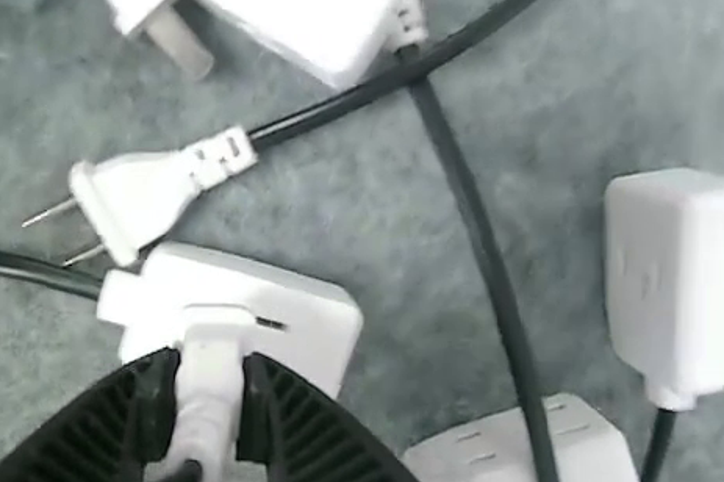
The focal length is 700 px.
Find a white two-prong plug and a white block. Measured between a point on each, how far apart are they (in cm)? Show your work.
White two-prong plug: pixel (208, 349), depth ≈ 13.4 cm
White block: pixel (679, 276), depth ≈ 15.4 cm
Gap in the image plane ≈ 10.2 cm
Depth gap = 15.4 - 13.4 = 2.0 cm
Distance = √(gap in the image plane² + depth gap²) = √(10.2² + 2.0²) = 10.4 cm
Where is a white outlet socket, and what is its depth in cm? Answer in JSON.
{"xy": [261, 316], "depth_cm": 15.9}
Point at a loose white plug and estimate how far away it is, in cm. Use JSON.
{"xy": [138, 196], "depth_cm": 15.8}
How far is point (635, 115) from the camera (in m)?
0.17
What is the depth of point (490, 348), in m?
0.18
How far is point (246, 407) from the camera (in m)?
0.13
